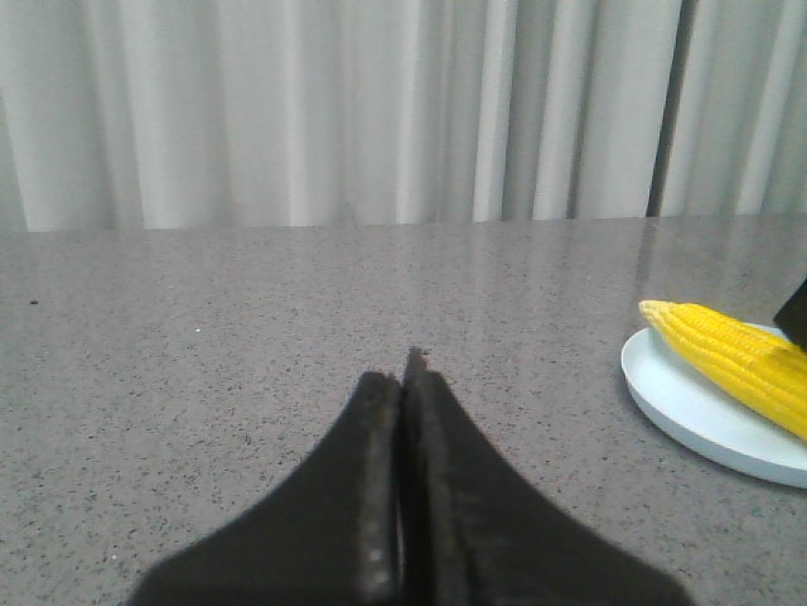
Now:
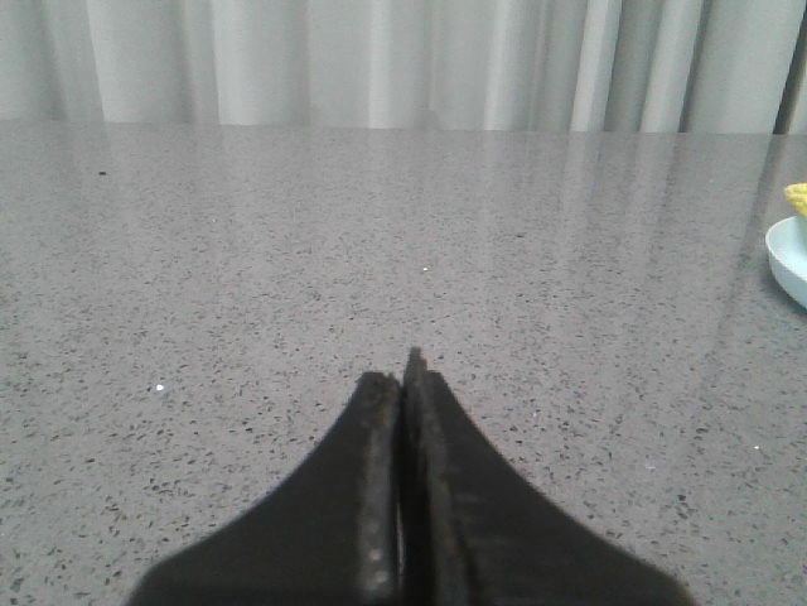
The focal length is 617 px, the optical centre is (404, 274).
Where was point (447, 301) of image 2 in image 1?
hidden
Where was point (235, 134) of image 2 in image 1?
[159, 238]
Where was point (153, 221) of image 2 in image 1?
[85, 356]
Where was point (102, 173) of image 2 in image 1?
[30, 297]
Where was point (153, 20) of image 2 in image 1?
[74, 134]
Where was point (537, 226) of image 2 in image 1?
[440, 339]
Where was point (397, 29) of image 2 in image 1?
[312, 138]
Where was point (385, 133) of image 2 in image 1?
[304, 230]
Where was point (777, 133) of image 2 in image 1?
[650, 216]
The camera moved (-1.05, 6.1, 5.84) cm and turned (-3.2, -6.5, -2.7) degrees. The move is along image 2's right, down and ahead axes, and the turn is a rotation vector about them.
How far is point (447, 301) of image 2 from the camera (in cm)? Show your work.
Match in image 1: hidden, so can't triangulate
Estimated depth ≈ 32.9 cm
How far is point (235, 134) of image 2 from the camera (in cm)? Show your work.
Match in image 1: (159, 238)
Lens distortion: small
With the camera's turn undone = (159, 238) rotated by (3.2, 6.5, 2.7) degrees = (238, 196)
Shift in y = 196 − 134 = 62 px
Pixels from centre = 196 − 274 = -78 px
Depth = (focal length × move down − pixels from centre × move ahead) / shift = (617 × 6.1 − (-78) × 5.84) / 62 = (3763.7 − (-455.52)) / 62 = 4219.22 / 62 = 68.1 cm
